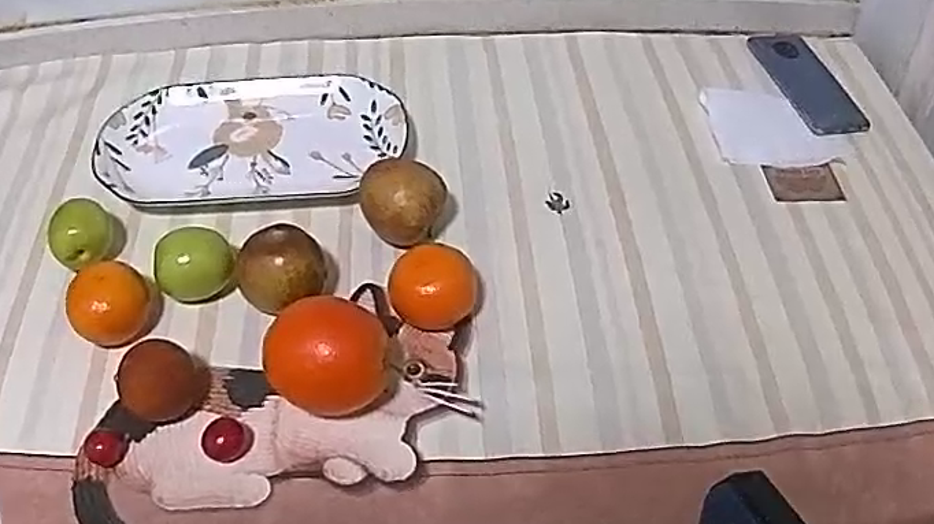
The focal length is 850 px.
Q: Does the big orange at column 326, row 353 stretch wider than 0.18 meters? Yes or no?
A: no
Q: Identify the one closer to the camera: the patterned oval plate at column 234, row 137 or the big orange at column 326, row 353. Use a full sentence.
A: For the patterned oval plate at column 234, row 137 versus the big orange at column 326, row 353, closer to the camera is the big orange.
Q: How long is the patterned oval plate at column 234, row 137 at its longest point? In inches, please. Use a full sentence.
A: Along its longest axis, the patterned oval plate at column 234, row 137 measures 10.9 inches.
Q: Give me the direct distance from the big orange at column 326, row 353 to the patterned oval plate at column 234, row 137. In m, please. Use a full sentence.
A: Going straight from the big orange at column 326, row 353 to the patterned oval plate at column 234, row 137 covers 0.290 meters.
